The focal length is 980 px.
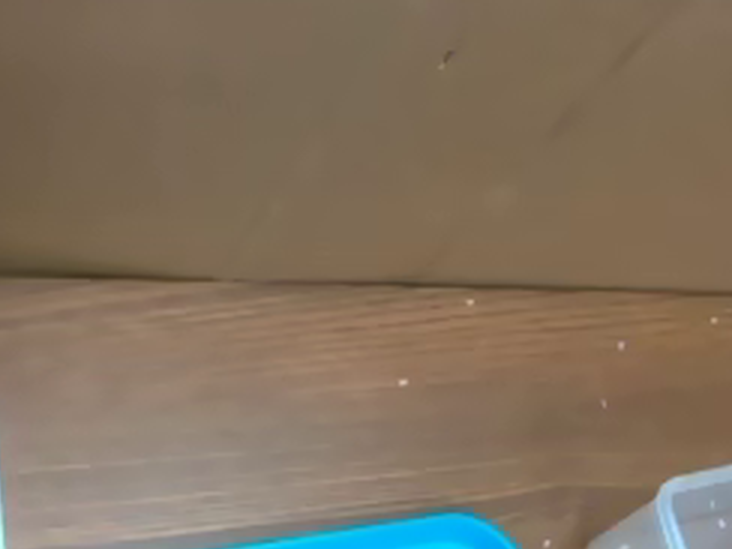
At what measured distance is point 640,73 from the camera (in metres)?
0.513

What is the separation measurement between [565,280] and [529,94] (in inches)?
9.96

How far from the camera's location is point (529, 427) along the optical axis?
0.670 meters

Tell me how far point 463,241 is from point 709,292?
0.916ft

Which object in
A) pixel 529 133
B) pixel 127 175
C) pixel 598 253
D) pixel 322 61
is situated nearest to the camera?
pixel 322 61

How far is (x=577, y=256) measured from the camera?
2.301 ft

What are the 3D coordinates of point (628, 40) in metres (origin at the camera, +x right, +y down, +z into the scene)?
(0.129, -0.115, 0.488)

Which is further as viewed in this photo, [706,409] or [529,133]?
[706,409]

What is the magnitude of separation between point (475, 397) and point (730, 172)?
22.2 centimetres

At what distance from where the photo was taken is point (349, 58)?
0.460m

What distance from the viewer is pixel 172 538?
534 millimetres

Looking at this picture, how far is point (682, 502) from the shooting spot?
59.6cm

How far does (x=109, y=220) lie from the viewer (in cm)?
54.7

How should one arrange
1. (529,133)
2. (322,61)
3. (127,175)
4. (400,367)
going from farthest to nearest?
(400,367), (529,133), (127,175), (322,61)

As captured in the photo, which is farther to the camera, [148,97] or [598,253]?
[598,253]

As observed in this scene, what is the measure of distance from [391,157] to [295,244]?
100mm

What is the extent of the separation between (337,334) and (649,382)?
25.4 centimetres

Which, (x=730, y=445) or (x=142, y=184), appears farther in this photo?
(x=730, y=445)

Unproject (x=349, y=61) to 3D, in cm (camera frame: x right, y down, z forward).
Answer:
(-0.7, -9.8, 46.2)

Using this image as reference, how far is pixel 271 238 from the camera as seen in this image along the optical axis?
0.596 m

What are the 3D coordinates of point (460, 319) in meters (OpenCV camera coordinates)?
(0.067, 0.033, 0.695)

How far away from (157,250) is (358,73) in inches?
7.22

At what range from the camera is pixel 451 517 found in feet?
1.925
